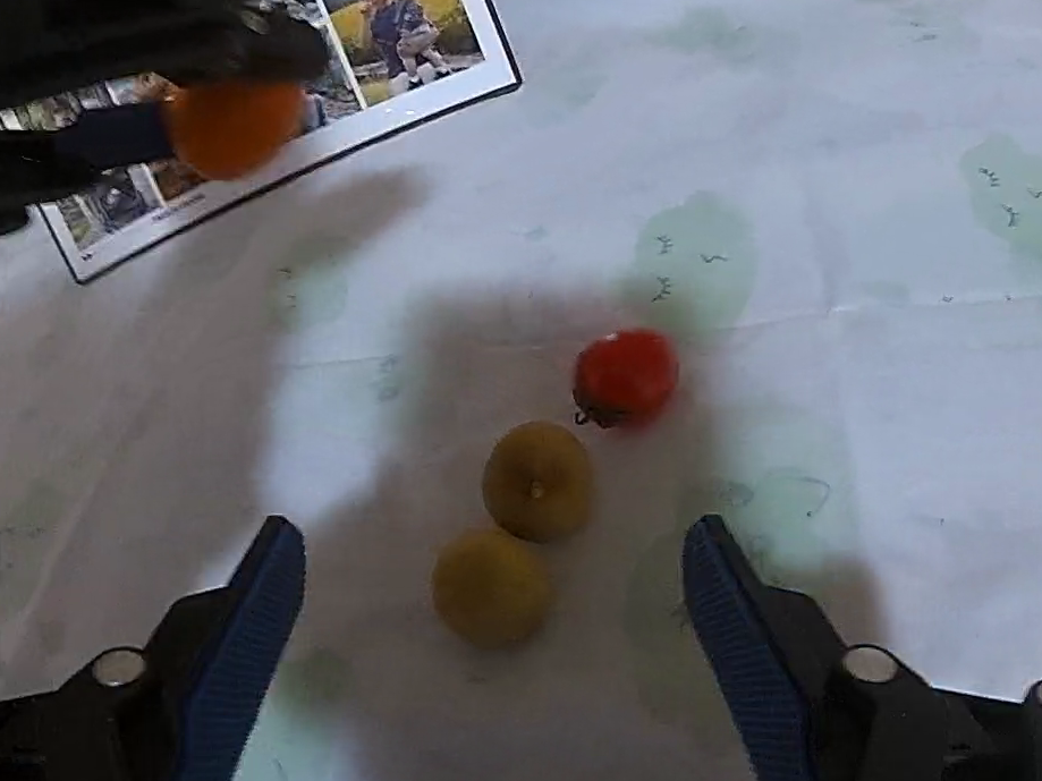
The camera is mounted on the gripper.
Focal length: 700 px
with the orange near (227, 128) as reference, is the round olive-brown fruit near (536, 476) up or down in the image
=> down
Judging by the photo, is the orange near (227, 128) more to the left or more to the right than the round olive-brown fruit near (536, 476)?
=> left
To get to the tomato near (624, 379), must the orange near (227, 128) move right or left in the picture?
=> right
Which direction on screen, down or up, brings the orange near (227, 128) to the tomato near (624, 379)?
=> down
